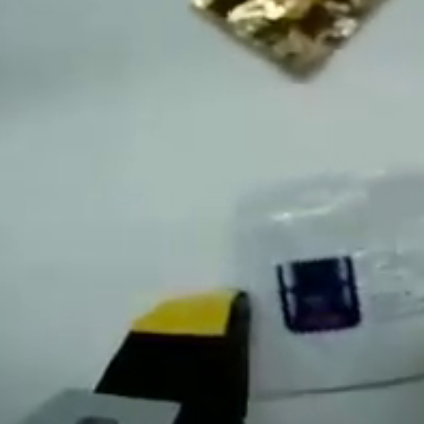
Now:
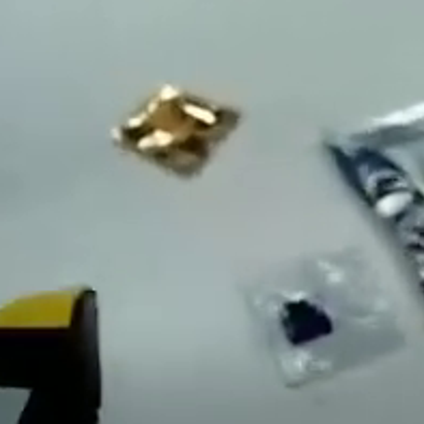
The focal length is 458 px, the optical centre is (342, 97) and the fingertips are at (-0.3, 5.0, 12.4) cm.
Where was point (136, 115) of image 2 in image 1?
out of view
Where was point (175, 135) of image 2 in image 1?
[289, 3]
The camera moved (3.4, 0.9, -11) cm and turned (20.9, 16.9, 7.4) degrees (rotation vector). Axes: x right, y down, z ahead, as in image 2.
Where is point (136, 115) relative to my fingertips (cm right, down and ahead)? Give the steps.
Same point in image 1: out of view, so can't triangulate
Depth by eye ≈ 28.5 cm
Right of the camera ≈ -13.8 cm
Down from the camera ≈ 1.2 cm
Offset = (right, down, depth) − fingertips = (-13.8, 1.2, 28.5) − (-0.3, 5.0, 12.4) = (-13.5, -3.8, 16.1) cm
Between the fingers? no
